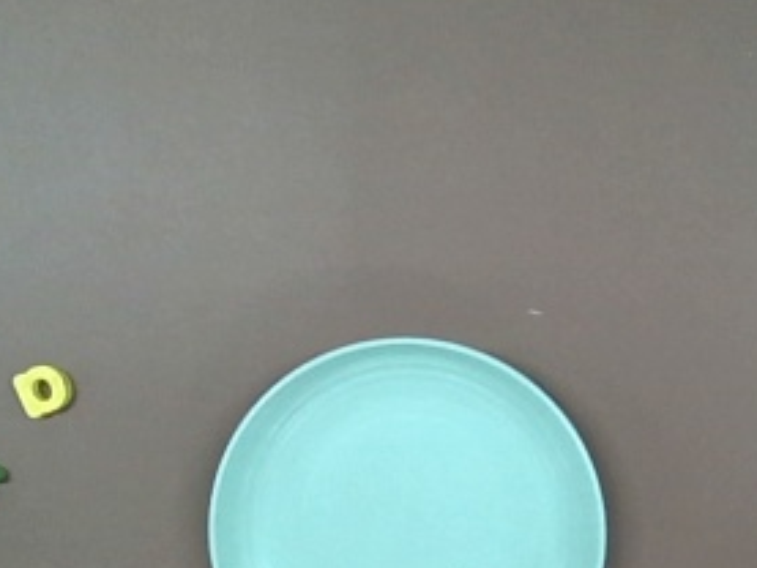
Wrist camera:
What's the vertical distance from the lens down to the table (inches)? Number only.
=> 21.3
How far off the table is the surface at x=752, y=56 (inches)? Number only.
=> 0.0
